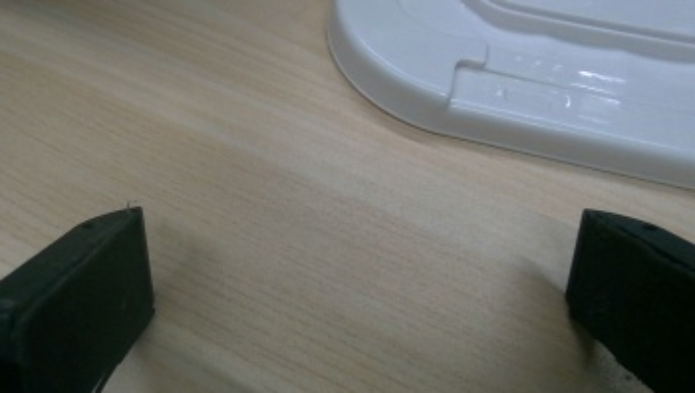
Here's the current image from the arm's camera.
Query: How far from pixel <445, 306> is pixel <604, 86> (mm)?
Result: 75
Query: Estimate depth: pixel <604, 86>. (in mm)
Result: 120
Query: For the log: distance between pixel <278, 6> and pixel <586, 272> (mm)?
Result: 117
